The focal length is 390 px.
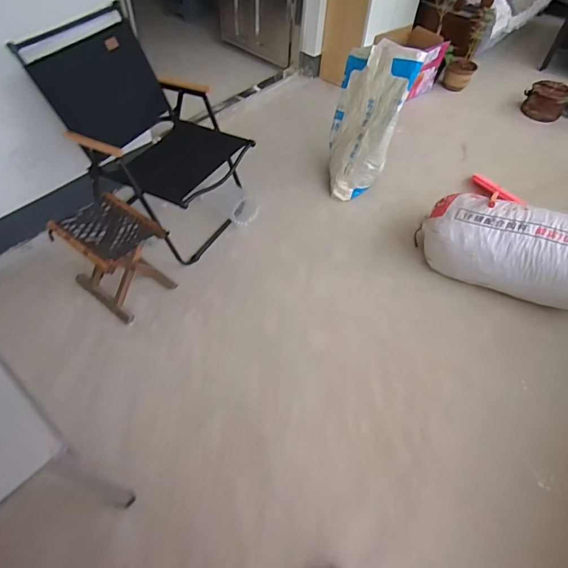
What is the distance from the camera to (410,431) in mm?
1263

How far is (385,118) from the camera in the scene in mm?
1787

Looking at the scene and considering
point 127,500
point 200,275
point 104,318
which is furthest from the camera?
point 200,275

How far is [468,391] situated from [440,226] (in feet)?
2.123

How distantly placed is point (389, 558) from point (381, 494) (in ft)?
0.521

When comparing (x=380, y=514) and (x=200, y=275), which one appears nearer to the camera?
(x=380, y=514)

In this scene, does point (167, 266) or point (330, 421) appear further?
point (167, 266)

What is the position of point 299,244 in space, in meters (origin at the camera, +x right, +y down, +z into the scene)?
(0.067, -0.176, 1.768)

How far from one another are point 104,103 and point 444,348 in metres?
1.569

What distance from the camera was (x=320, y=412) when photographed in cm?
128.7

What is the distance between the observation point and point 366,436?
1252 millimetres

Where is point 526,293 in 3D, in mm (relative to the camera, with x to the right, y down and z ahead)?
(930, 39, 1506)

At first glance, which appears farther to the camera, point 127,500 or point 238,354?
point 238,354

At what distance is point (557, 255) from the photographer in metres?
1.427

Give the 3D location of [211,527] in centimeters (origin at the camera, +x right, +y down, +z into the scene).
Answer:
(-20.4, 68.5, 106.8)

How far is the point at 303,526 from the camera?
3.481 ft

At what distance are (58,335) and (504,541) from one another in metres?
1.578

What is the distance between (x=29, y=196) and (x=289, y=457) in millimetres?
1398

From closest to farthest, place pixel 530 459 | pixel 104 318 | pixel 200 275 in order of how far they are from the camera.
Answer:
1. pixel 530 459
2. pixel 104 318
3. pixel 200 275

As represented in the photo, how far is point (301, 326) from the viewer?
58.84 inches

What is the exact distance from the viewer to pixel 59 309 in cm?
142.4

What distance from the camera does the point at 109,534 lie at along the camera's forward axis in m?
1.041

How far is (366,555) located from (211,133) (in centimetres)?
159.2
